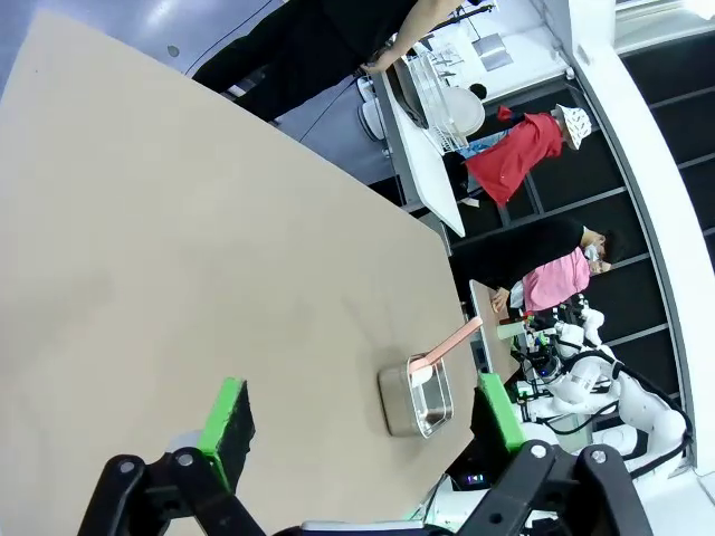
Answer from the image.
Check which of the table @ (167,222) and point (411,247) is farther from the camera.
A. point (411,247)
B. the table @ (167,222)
A. point (411,247)

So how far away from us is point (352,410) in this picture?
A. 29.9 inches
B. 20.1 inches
B. 20.1 inches

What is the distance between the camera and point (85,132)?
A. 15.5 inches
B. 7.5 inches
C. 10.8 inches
C. 10.8 inches

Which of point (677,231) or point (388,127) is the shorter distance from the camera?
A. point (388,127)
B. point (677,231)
A. point (388,127)

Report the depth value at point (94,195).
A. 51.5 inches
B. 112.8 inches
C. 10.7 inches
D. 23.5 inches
C. 10.7 inches

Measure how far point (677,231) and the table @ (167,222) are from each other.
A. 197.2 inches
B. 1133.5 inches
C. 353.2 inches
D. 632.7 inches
A. 197.2 inches

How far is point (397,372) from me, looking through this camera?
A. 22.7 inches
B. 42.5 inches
A. 22.7 inches

